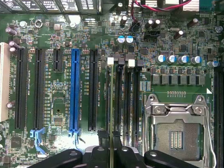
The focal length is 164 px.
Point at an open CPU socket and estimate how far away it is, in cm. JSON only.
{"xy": [176, 136], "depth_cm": 18.2}
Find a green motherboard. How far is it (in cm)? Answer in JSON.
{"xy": [62, 99], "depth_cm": 18.6}
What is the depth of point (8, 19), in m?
0.190
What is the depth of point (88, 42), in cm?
18.9
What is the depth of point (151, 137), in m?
0.182
